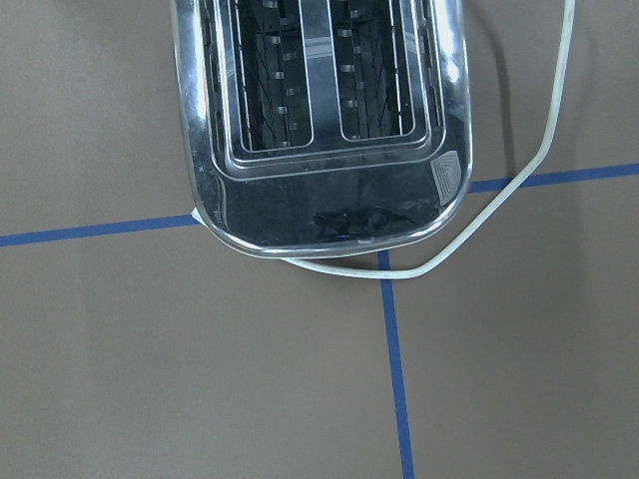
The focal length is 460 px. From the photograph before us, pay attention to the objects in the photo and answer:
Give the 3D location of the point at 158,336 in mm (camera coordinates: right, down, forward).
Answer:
(-147, 87, 424)

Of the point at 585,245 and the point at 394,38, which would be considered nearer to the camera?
the point at 394,38

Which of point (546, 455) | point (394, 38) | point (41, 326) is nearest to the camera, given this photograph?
point (394, 38)

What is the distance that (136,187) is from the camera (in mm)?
429

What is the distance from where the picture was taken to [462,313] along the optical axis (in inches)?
16.18

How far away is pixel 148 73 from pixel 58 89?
8.8 centimetres

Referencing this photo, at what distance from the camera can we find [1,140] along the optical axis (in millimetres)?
437

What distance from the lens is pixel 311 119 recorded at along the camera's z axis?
23.9cm

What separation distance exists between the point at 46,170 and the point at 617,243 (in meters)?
0.52

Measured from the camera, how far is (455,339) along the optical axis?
1.346ft

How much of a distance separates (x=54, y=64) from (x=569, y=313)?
525mm

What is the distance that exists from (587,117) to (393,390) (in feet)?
0.98

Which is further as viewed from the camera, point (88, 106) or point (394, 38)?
point (88, 106)

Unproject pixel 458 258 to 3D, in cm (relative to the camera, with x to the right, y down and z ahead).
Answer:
(12.4, 1.6, 41.3)

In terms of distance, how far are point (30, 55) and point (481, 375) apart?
1.684 ft

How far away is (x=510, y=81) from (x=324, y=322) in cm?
27.3

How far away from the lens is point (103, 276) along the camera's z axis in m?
0.43

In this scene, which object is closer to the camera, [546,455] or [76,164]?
[546,455]

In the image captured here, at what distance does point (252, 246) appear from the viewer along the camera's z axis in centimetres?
24.1

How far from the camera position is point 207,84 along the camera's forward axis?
0.24m

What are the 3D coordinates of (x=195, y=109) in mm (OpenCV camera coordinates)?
(-65, -70, 244)

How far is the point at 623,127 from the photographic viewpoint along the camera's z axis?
0.41 meters

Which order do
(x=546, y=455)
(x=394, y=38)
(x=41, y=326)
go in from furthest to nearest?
(x=41, y=326) → (x=546, y=455) → (x=394, y=38)
